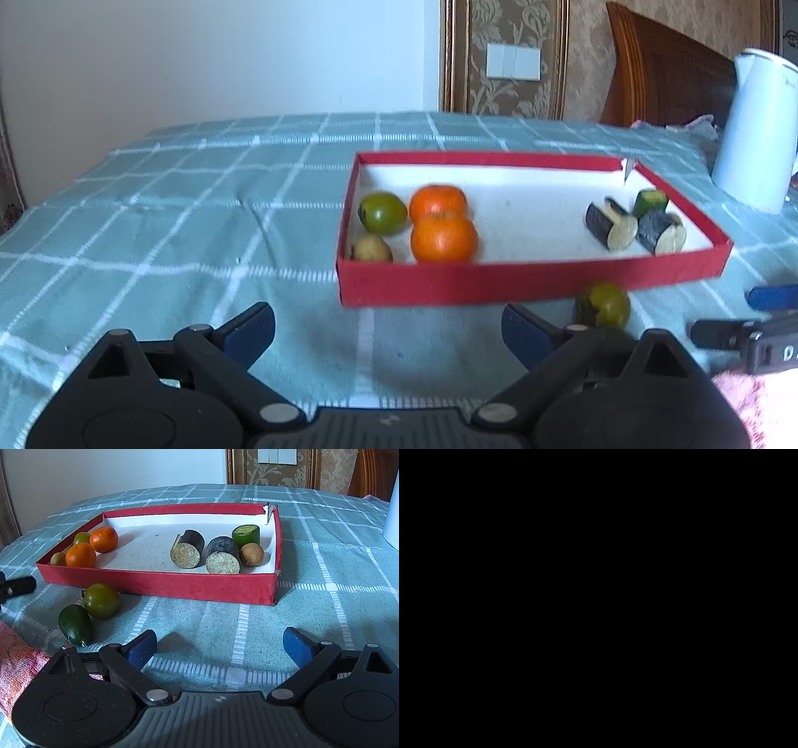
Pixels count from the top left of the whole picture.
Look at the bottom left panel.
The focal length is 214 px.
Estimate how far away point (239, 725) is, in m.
0.044
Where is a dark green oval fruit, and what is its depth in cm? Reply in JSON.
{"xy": [75, 624], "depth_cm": 14.4}
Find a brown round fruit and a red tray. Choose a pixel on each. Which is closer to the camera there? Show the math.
Brown round fruit: pixel (251, 555), depth ≈ 22.1 cm
Red tray: pixel (154, 584), depth ≈ 18.8 cm
Comparison: 18.8 < 22.1
Answer: red tray
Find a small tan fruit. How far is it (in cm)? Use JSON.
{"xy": [58, 559], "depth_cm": 23.6}
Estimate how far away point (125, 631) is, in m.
0.169
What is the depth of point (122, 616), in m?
0.184
